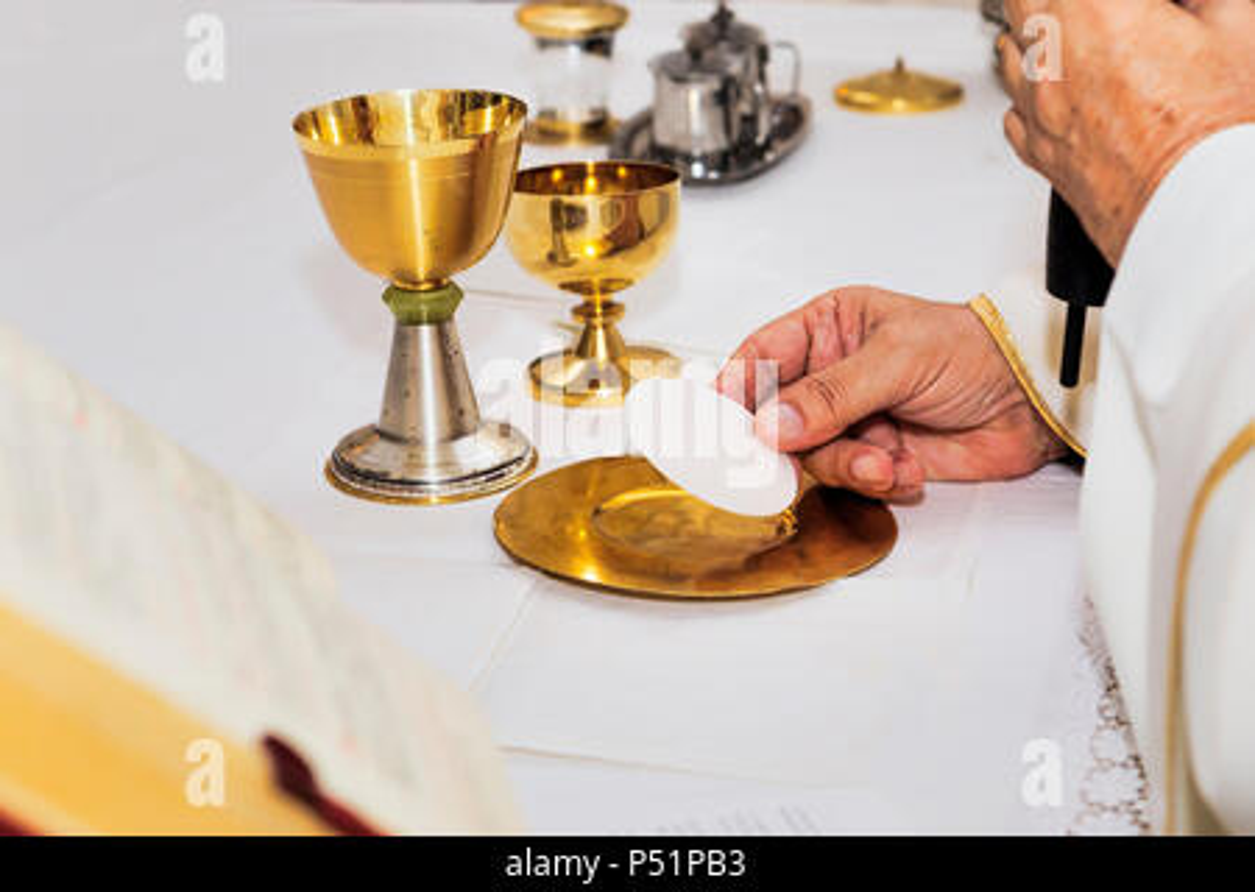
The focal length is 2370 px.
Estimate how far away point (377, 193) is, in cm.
102.9
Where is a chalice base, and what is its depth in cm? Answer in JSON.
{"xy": [430, 466], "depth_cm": 108.2}
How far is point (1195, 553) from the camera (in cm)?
81.5
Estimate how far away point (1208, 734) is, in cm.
80.5
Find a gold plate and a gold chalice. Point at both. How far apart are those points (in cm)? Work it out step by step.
Gold plate: at (684, 536), depth: about 101.7 cm
Gold chalice: at (419, 241), depth: about 104.3 cm
Offset in the image plane: about 17.3 cm
Depth offset = 104.3 - 101.7 = 2.6 cm
Distance = sqrt(offset in the image plane^2 + depth offset^2) = sqrt(17.3^2 + 2.6^2) = 17.5 cm
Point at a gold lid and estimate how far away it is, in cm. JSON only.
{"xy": [899, 93], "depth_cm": 171.8}
